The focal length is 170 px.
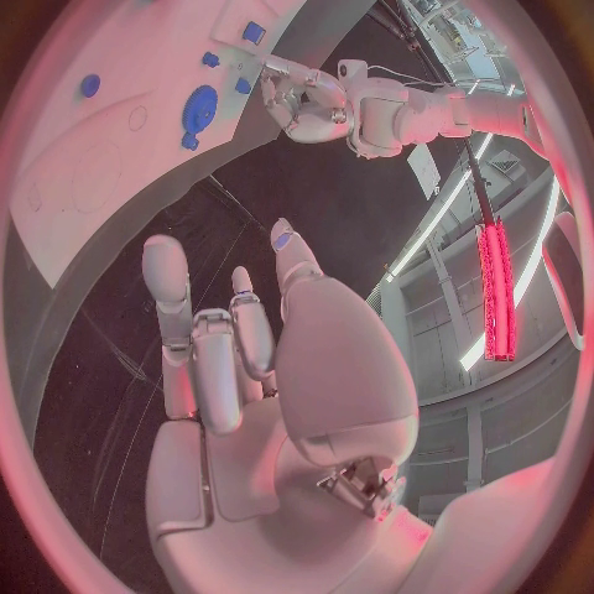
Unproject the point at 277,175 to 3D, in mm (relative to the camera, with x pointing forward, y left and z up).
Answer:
(884, 78, 574)

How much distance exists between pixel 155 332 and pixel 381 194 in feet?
4.509

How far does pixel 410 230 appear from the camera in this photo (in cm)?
100.2

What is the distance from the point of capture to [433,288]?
92.27 inches

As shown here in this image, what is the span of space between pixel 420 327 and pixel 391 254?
2206 mm

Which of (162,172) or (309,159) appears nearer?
(162,172)

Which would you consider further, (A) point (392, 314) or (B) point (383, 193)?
(A) point (392, 314)

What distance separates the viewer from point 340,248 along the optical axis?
1071 millimetres

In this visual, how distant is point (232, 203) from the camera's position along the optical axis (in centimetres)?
89.4

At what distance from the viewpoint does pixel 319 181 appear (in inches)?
35.40

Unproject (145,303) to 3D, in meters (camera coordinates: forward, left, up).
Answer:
(0.538, 0.607, -0.025)

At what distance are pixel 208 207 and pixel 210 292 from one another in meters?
0.368

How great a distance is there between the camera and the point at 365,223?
0.999 m

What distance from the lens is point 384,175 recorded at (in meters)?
0.865

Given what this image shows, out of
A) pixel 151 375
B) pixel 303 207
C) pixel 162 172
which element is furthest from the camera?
pixel 303 207

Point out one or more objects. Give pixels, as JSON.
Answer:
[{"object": "gear", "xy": [198, 110]}]

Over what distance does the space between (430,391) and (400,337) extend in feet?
2.832

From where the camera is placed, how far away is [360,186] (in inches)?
35.58
